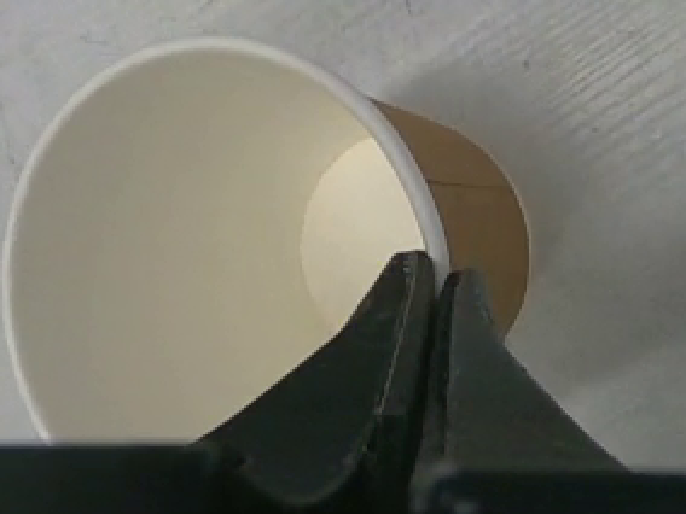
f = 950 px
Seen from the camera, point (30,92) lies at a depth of 0.292 metres.
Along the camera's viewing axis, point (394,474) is 0.075 metres out.
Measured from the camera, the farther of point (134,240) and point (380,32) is point (380,32).
